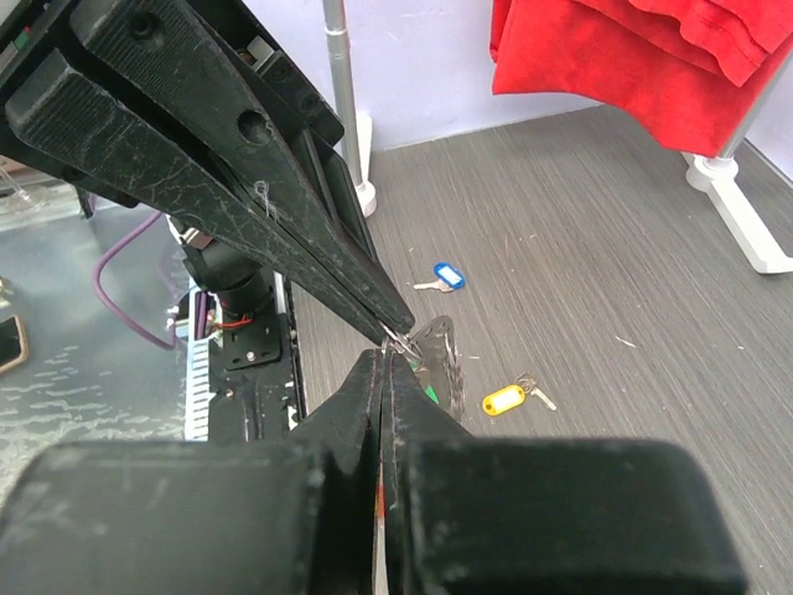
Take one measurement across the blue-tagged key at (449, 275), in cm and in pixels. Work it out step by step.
True size ≈ 4.5 cm
Edges: (437, 265), (463, 286)
Size in the image = √((463 − 437)² + (286 − 265)²) = 33 px
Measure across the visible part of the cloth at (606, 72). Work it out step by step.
True size ≈ 29.7 cm
Edges: (490, 53), (757, 97)
Size in the image = √((757 − 490)² + (97 − 53)²) = 271 px
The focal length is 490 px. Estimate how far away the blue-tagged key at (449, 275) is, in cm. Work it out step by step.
Depth = focal length × true size / size in the image = 490 × 4.5 / 33 = 66.8 cm
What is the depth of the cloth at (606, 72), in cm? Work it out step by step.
Depth = focal length × true size / size in the image = 490 × 29.7 / 271 = 53.7 cm
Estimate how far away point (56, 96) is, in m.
0.11
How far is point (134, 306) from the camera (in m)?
0.65
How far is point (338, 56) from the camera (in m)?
0.53
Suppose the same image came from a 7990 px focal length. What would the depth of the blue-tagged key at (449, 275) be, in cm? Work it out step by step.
Depth = focal length × true size / size in the image = 7990 × 4.5 / 33 = 1089.5 cm
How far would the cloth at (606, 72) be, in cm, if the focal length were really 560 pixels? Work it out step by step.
Depth = focal length × true size / size in the image = 560 × 29.7 / 271 = 61.4 cm
